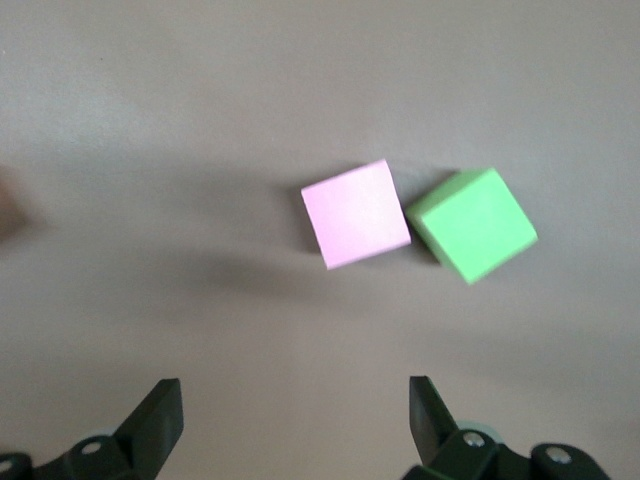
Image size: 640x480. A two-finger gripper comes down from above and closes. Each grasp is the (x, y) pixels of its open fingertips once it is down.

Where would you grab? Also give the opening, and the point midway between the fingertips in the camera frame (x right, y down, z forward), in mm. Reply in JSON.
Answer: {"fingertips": [[437, 273], [487, 166]], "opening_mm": 90, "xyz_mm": [108, -16, 298]}

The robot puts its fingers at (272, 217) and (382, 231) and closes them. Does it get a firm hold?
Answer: No

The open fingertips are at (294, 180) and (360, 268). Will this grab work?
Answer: Yes

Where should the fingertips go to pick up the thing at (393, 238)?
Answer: [[325, 161], [364, 268]]

